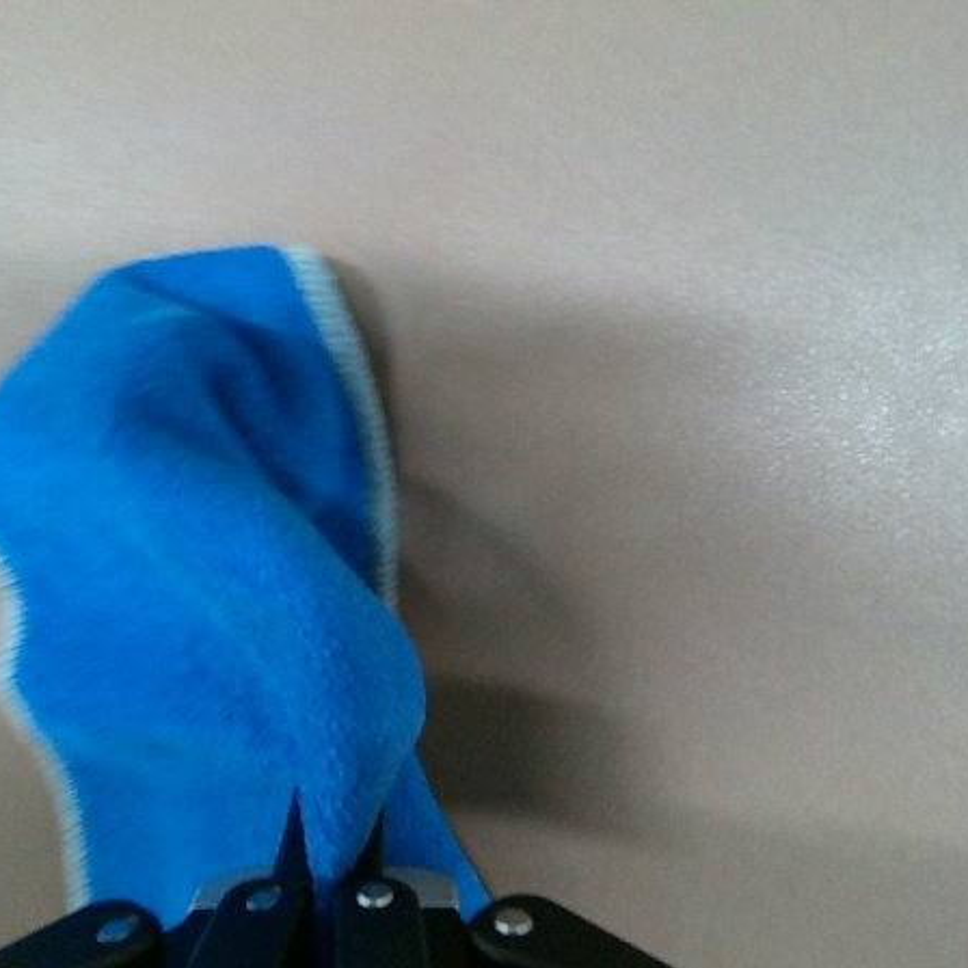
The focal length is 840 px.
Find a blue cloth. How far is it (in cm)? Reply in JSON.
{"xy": [171, 487], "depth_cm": 14.1}
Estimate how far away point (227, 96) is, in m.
0.17
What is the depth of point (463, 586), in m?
0.17
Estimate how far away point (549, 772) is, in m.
0.17
